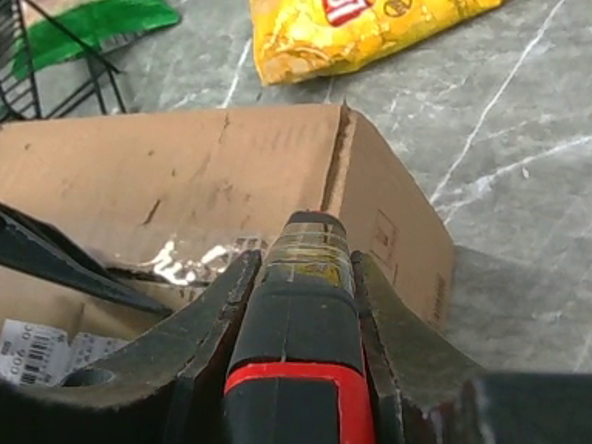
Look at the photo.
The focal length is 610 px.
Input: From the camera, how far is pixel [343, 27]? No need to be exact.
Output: I'd estimate 51 centimetres.
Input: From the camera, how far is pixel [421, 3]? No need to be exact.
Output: I'd estimate 48 centimetres.
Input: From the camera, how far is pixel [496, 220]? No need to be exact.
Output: I'd estimate 42 centimetres.
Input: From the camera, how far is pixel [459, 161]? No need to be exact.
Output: I'd estimate 45 centimetres.
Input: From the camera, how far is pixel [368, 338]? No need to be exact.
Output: I'd estimate 10 centimetres.
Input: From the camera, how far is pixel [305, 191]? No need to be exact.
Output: I'd estimate 26 centimetres.
